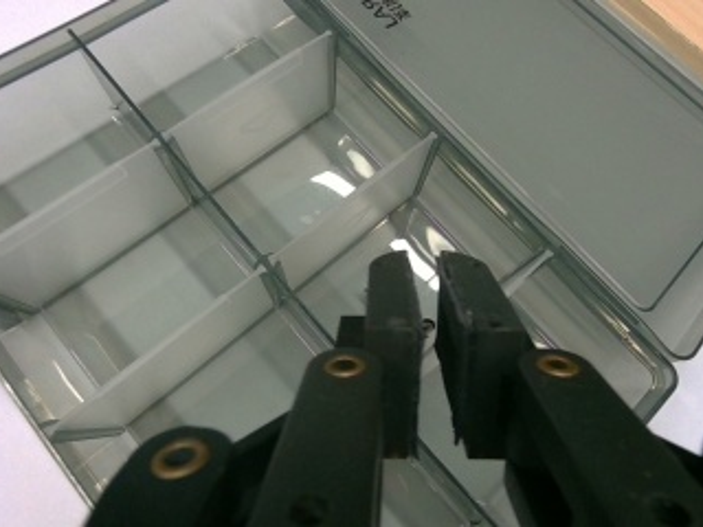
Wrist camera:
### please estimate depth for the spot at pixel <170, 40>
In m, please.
0.174 m.

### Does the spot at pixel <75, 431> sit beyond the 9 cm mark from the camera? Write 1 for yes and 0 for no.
1

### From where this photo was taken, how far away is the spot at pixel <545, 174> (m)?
0.179 m.

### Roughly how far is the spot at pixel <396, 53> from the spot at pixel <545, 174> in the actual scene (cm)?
7.5 cm.

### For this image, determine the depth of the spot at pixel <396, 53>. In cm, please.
18.7 cm.

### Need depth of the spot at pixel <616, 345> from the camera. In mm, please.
143 mm.

